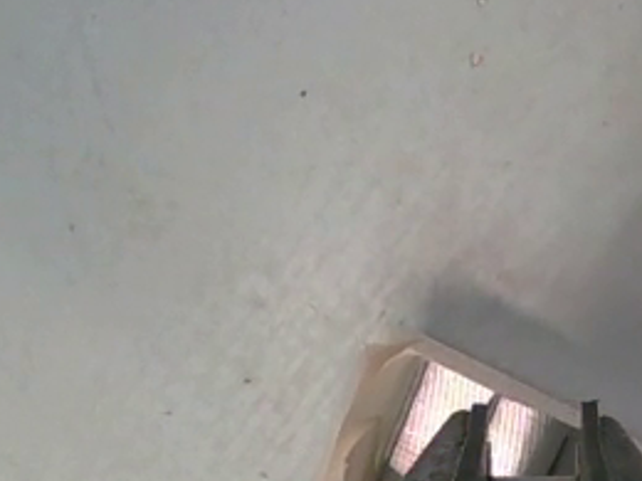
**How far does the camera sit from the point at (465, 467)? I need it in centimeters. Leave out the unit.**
11.6

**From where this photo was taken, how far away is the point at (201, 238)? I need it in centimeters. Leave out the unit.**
18.5

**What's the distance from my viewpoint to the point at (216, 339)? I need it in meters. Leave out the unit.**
0.188

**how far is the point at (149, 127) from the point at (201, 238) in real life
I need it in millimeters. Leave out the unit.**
20

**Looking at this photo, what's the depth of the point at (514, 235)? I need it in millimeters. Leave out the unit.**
160

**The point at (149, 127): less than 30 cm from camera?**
Yes.

